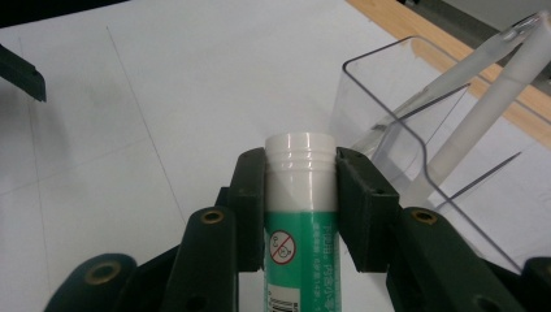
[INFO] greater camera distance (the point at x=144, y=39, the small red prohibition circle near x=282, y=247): point at x=144, y=39
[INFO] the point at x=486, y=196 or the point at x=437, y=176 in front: point at x=437, y=176
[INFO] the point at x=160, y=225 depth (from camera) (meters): 0.207
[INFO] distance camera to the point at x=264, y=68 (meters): 0.307
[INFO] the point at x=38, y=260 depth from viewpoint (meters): 0.192
